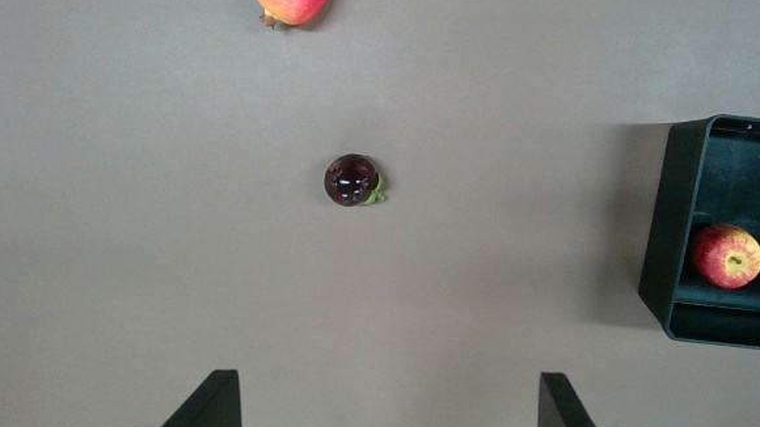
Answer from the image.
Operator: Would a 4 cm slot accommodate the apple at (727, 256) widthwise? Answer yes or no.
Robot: no
